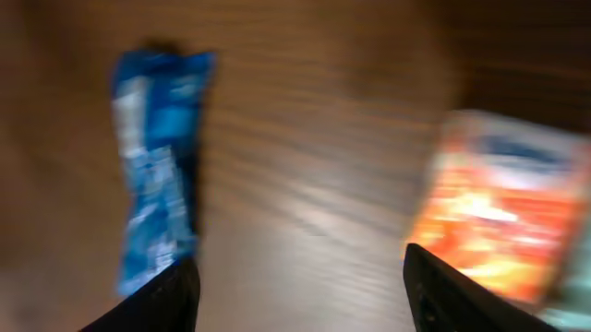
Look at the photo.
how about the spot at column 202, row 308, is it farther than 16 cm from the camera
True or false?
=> true
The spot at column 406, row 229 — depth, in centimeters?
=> 16.8 cm
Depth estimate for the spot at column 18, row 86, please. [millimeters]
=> 262 mm
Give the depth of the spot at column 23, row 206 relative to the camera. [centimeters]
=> 30.9 cm
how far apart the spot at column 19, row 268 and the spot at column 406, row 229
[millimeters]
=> 431 mm
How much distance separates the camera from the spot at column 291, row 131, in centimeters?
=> 17.8 cm
